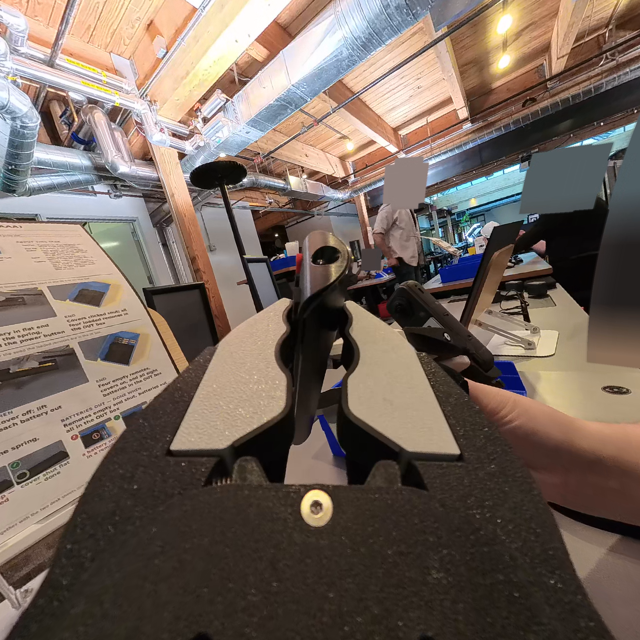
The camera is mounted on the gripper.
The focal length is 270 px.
Between the point at (366,428) and the point at (580,298), the one more in the foreground is the point at (366,428).
Between the point at (605,66) and the point at (236,146), the one more in the foreground is the point at (236,146).
Between the point at (231,347) and the point at (57,8), the one more in the foreground is the point at (231,347).
The point at (606,544) appears at a camera distance of 0.26 m.
The point at (606,544) and the point at (605,66) are 6.47 m apart.
